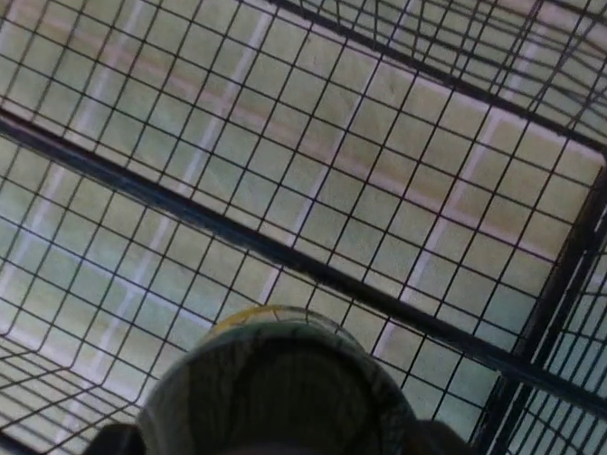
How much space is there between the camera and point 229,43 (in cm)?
32.2

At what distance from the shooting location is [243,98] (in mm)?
320

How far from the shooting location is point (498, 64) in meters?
0.311

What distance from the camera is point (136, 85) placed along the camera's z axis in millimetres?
323

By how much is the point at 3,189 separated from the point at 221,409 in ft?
0.810

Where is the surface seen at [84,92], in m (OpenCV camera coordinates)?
(-0.087, -0.054, 0.325)

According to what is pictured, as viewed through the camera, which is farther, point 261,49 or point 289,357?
point 261,49

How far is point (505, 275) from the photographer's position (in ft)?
1.012

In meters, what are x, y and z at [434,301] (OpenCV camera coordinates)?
(0.049, 0.028, 0.310)

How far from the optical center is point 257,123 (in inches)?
12.57

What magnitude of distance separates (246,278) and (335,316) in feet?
0.121

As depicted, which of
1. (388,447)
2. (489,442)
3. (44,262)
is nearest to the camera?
(388,447)

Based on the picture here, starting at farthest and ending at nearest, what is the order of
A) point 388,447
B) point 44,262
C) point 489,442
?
1. point 44,262
2. point 489,442
3. point 388,447

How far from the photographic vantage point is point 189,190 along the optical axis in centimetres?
31.9

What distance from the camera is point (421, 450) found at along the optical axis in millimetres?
103

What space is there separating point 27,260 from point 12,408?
0.060m

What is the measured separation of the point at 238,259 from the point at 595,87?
0.477 ft

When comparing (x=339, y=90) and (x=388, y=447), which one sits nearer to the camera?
(x=388, y=447)

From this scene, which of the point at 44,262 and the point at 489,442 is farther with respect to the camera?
the point at 44,262

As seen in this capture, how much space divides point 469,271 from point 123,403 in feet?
0.467

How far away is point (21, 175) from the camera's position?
325 mm

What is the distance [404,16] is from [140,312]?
15.1 centimetres

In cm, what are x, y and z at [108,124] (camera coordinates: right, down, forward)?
(-7.7, -4.1, 32.3)
